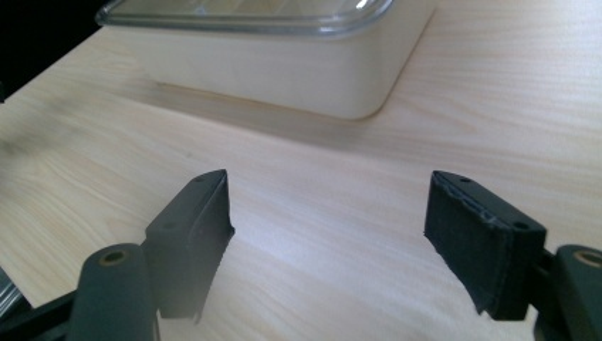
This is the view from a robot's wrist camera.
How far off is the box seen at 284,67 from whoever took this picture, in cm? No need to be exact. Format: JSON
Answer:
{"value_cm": 22}
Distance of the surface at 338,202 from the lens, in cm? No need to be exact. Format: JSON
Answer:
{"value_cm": 20}
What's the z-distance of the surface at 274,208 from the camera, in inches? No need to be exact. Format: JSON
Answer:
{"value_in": 8}
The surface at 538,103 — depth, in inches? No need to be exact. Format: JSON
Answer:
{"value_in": 8}
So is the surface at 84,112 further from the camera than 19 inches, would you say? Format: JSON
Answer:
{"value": false}
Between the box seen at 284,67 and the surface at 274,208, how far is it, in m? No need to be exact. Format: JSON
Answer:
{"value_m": 0.10}
